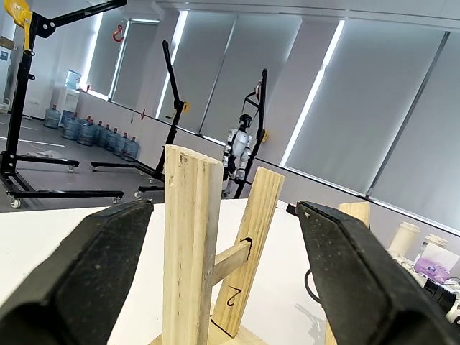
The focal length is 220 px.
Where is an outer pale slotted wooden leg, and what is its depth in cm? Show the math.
Pixel: (233, 294)
Edge pixels: (223, 331), (270, 171)
Span in the image = √((270 − 223)² + (331 − 171)²) = 167 px
Real span ≈ 21.1 cm
Distance = focal length × real span / span in the image = 220 × 21.1 / 167 = 27.8 cm
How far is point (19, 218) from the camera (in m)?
0.38
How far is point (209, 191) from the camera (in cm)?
12.9
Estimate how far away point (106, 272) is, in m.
0.06
